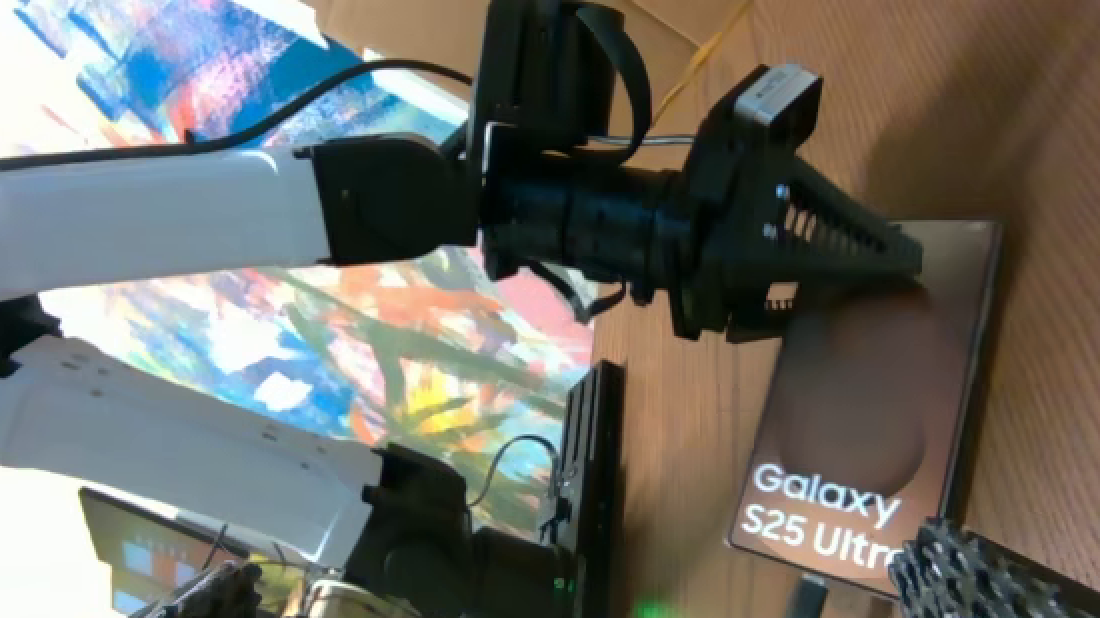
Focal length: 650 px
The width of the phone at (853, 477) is 81mm.
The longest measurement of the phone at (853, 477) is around 158mm.
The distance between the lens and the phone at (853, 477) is 261mm.
